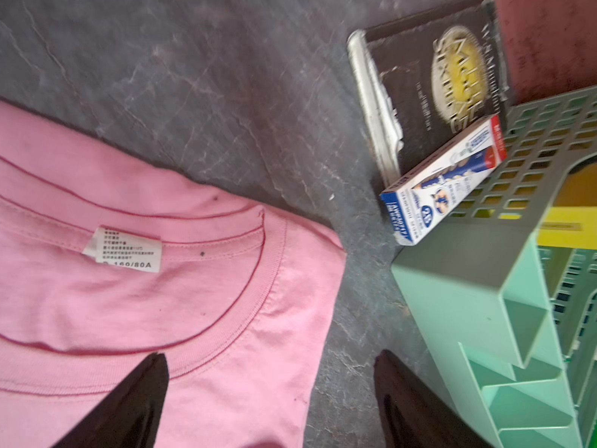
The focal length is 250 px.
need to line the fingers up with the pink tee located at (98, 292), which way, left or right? Left.
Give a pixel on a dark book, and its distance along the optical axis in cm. (439, 93), 25.2 cm
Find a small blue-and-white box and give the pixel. (446, 180)
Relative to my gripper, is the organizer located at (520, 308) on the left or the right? Right.
